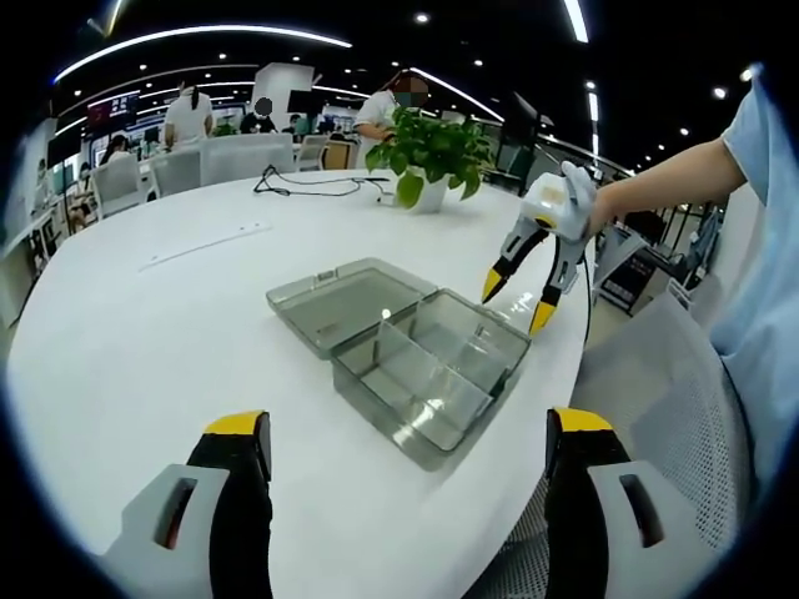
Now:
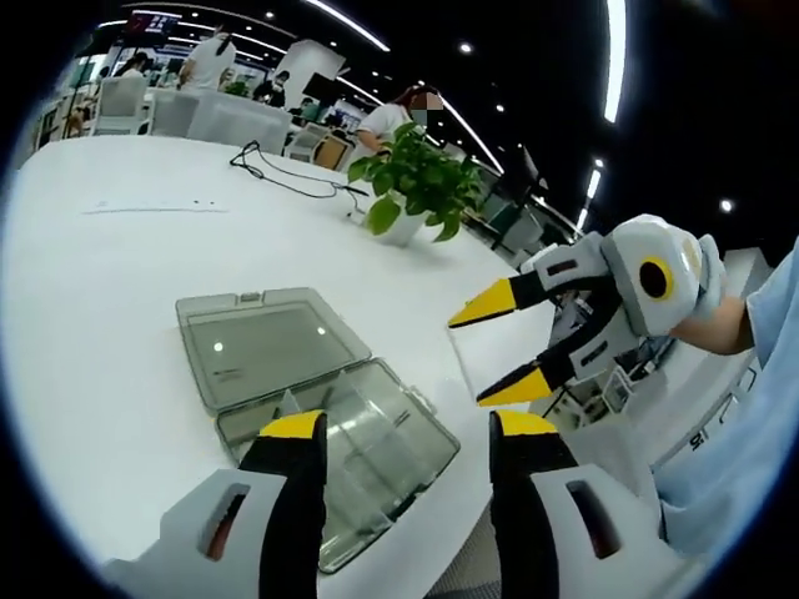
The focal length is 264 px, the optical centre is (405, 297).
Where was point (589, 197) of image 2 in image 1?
[595, 121]
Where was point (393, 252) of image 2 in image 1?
[429, 218]
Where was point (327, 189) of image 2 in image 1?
[350, 185]
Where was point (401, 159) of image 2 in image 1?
[407, 137]
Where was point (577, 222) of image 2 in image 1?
[592, 148]
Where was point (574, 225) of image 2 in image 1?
[591, 152]
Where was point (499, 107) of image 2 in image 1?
[478, 62]
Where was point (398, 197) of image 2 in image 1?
[417, 170]
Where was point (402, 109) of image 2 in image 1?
[390, 93]
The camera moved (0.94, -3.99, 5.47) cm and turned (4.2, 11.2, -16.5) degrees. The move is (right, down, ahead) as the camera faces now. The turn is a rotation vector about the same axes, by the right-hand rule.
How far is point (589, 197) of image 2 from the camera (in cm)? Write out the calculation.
In image 1: (595, 121)
Lens distortion: too large to triangulate
Depth ≈ 386.0 cm
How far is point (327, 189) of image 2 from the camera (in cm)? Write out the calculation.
In image 1: (350, 185)
Lens distortion: too large to triangulate
Depth ≈ 80.2 cm
